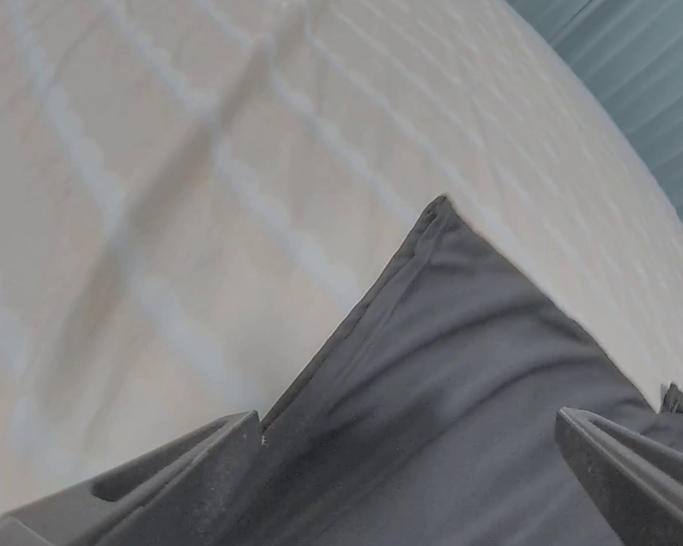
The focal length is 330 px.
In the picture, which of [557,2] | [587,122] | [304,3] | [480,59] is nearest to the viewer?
[304,3]

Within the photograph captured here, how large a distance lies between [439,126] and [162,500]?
12.83 inches

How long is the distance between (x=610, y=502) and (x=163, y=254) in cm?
19.5

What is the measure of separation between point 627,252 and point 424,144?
0.394m

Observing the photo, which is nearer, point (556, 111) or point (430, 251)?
point (430, 251)

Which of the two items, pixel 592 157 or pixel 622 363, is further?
pixel 592 157

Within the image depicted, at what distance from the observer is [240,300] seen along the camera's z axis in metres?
0.166

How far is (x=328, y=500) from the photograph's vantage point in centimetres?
13.7

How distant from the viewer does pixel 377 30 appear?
1.053 ft

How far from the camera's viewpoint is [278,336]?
16.6 centimetres

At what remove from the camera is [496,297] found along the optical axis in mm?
222

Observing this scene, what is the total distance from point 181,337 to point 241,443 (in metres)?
0.077

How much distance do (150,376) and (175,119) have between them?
0.147 metres

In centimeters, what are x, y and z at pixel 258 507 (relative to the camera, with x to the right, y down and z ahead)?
(-4.0, 10.1, 12.7)

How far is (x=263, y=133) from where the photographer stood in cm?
20.6

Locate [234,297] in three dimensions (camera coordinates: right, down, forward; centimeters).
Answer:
(-5.4, 1.2, 16.6)

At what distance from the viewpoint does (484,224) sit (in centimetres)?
26.0

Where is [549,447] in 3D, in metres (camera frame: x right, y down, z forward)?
(0.143, 0.129, 0.189)

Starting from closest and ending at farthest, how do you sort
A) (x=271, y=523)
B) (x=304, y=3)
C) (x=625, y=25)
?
1. (x=271, y=523)
2. (x=304, y=3)
3. (x=625, y=25)

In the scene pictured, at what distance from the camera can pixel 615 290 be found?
324mm

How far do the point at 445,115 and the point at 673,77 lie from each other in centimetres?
131.1

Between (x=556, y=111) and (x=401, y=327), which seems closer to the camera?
(x=401, y=327)

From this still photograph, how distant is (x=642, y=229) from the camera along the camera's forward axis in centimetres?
47.0
